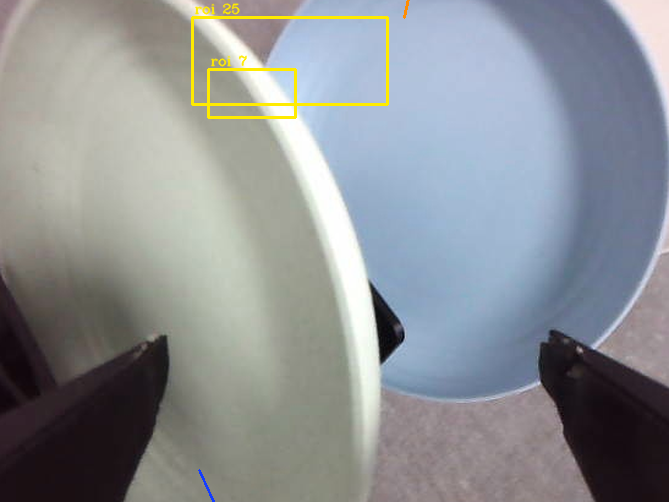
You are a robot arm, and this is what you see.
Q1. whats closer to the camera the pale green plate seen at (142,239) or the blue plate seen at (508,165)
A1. pale green plate

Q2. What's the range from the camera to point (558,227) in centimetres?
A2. 22.1

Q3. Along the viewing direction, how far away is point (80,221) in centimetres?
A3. 22.5

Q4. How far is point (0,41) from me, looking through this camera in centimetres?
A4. 37.3

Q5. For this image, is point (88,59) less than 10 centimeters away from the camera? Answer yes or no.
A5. no

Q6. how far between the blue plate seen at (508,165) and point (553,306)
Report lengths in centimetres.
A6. 6.3

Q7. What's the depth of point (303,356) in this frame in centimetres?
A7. 14.7

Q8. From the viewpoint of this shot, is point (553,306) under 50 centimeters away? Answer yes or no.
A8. yes

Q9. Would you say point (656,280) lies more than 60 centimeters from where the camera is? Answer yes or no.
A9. no

